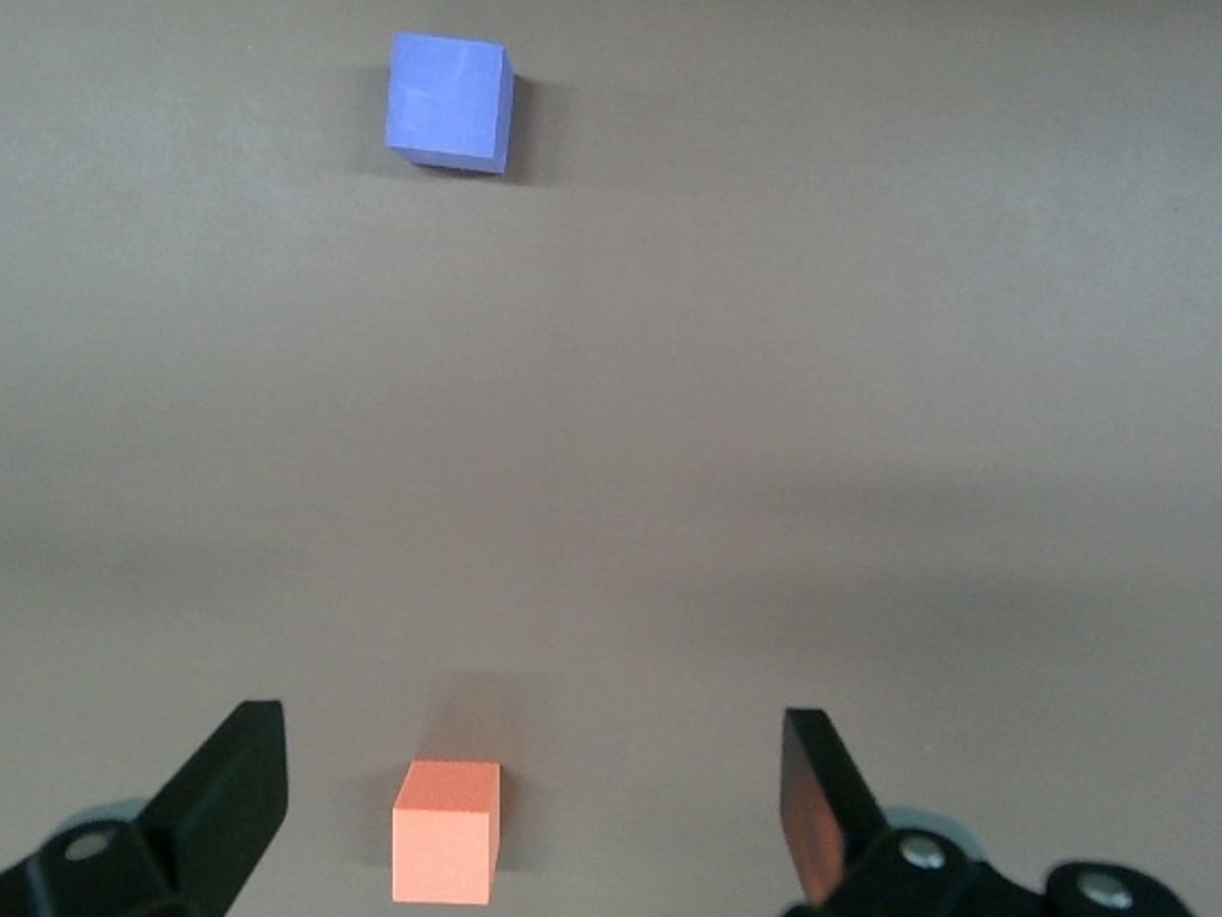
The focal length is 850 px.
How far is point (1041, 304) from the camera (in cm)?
53.6
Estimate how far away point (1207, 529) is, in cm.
55.8
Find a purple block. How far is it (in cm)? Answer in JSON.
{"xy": [448, 103], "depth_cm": 46.0}
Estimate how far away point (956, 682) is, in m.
0.572
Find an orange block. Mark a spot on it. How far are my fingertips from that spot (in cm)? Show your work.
Where the fingertips would meet: at (541, 723), depth: about 16.4 cm
Orange block: at (448, 832), depth: about 52.6 cm
Forward = object depth - fingertip depth = 52.6 - 16.4 = 36.2 cm
Right of the fingertips: about -8.2 cm
Down from the fingertips: about 20.1 cm
Total distance = sqrt(forward^2 + right^2 + down^2) = sqrt(36.2^2 + (-8.2)^2 + 20.1^2) = 42.2 cm
